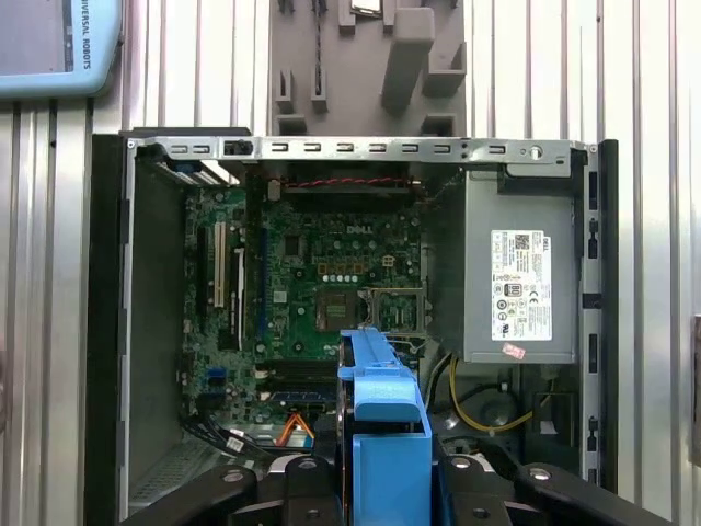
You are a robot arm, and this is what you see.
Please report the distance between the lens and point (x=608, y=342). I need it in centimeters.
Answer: 28.9 cm
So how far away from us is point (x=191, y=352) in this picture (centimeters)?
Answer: 44.3 cm
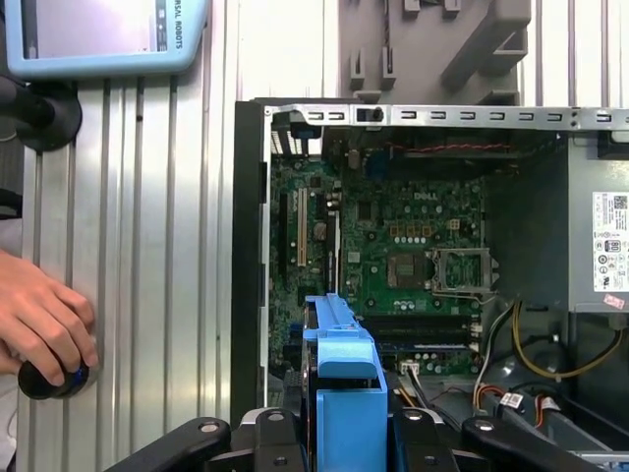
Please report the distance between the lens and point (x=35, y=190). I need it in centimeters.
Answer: 46.5 cm
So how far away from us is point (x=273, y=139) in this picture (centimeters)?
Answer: 37.1 cm
